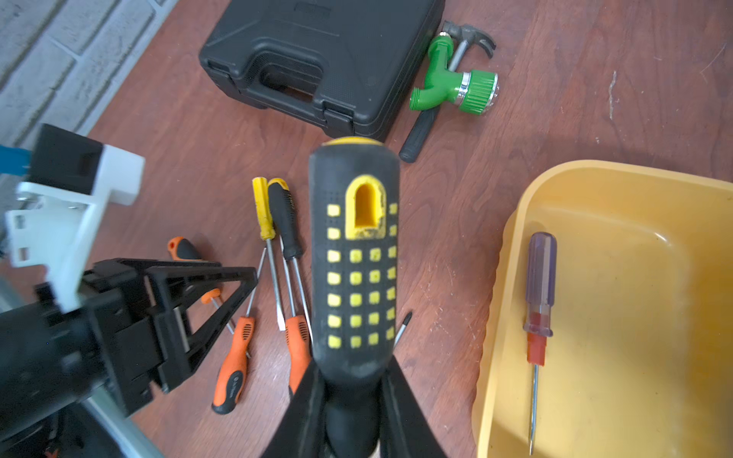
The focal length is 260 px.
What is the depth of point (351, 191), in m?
0.061
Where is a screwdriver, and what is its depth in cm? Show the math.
Location: (260, 182)
Endpoints: (258, 177), (283, 330)
Apparent span = sqrt((283 - 258)^2 + (330 - 177)^2) = 155 px
Actual span ≈ 16.0 cm
Depth = focal length * actual span / apparent span = 260 * 16.0 / 155 = 26.8 cm
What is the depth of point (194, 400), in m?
0.271
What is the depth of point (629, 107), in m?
0.257
